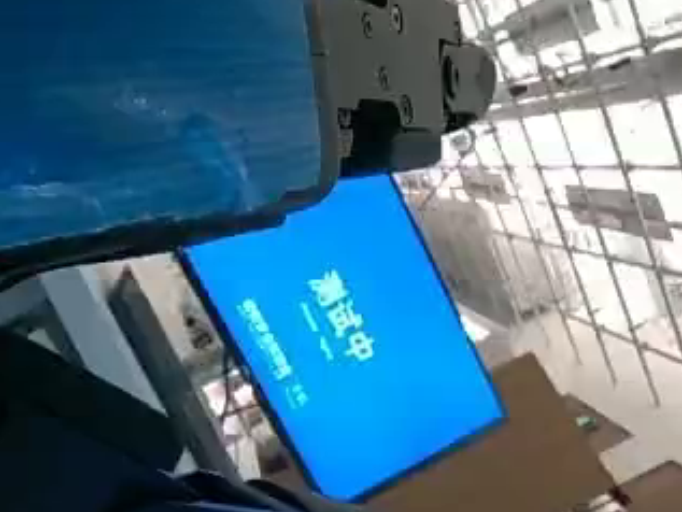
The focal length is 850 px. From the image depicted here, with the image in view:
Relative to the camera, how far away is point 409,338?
138.1cm

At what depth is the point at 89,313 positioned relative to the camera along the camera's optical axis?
42.12 inches

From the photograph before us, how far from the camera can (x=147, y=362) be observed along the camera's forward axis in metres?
1.208

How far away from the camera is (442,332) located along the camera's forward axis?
1.394 meters

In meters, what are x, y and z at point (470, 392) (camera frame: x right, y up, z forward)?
(0.216, -0.229, 1.395)

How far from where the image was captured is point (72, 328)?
3.502 feet

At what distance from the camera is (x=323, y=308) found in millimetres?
1355

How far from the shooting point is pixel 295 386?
1.333 meters

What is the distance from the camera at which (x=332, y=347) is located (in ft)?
4.435

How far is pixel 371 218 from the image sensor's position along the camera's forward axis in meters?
1.384
